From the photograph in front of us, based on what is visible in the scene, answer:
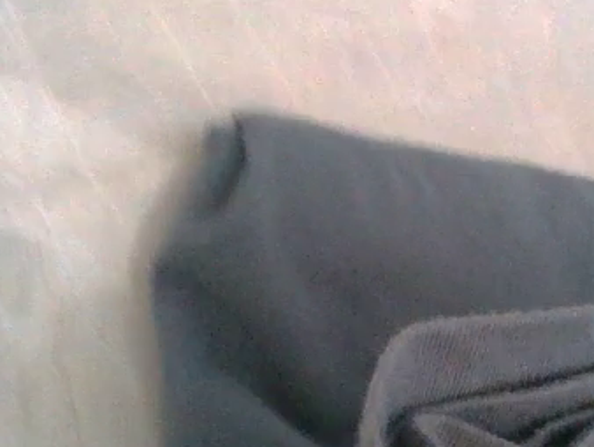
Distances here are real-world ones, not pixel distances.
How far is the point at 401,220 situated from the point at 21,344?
0.111 meters

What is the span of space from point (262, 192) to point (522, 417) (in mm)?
119

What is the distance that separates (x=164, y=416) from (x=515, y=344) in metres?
0.120

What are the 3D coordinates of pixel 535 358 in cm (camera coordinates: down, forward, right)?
(1.7, 8.6, 3.1)

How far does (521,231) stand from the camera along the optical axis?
0.761 feet

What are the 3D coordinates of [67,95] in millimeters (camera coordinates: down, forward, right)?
(-31, 179, -56)

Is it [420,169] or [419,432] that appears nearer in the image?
[419,432]

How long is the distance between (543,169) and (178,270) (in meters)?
0.136

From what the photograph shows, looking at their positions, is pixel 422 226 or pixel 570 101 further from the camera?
pixel 570 101

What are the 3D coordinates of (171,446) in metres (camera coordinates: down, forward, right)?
(0.058, 0.179, -0.033)

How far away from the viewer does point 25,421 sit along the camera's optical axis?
16.9 centimetres

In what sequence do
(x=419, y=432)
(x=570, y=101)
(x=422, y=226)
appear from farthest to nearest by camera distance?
(x=570, y=101)
(x=422, y=226)
(x=419, y=432)

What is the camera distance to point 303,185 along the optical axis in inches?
7.85

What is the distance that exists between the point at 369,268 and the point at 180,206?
2.28 inches

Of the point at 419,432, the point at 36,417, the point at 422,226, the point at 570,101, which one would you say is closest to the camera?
the point at 419,432

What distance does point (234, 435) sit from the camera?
0.177m

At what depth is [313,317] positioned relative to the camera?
0.192m

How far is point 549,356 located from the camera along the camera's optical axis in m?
0.087

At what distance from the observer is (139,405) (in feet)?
0.589

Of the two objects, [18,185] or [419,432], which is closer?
[419,432]

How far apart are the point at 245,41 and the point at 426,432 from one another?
0.148 metres

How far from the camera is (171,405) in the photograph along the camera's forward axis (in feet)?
0.591

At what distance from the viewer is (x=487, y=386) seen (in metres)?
0.083
